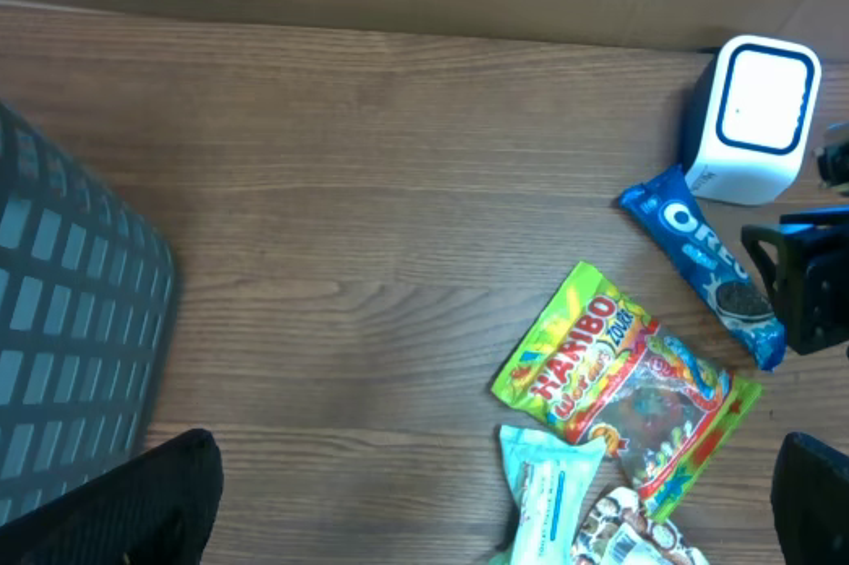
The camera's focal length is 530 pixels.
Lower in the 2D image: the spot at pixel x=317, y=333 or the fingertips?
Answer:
The fingertips.
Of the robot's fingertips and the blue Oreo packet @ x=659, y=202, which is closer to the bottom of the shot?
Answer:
The robot's fingertips.
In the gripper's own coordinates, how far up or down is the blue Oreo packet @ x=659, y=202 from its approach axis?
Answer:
Down: 7.3 centimeters.
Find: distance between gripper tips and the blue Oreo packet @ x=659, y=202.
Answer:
40.4 centimeters.
